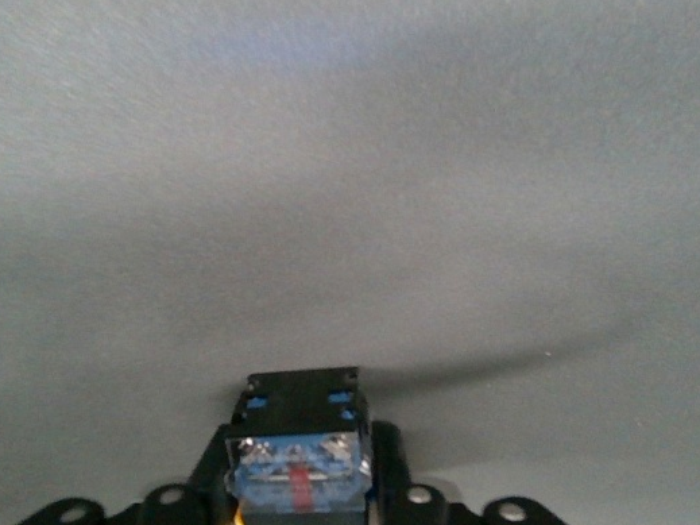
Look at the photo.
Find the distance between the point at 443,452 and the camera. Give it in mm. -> 159 mm.
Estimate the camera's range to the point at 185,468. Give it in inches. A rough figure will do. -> 6 in.
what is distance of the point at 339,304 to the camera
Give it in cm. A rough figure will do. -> 14 cm.
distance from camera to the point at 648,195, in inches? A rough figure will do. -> 5 in.
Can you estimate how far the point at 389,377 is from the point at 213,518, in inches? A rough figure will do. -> 2 in.
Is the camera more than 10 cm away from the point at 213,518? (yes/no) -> Yes.
